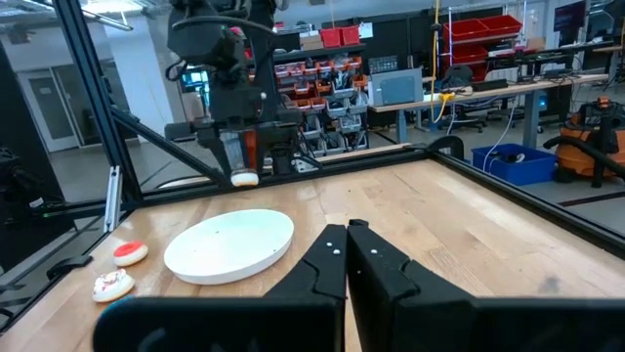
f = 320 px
**How far from the camera would you say the spot at x=312, y=282 is?**
6.4 cm

**Camera-to-spot at x=294, y=67 range?**
201.0 cm

**What's the z-distance of the spot at x=448, y=62 from the camera?**
349.2 cm

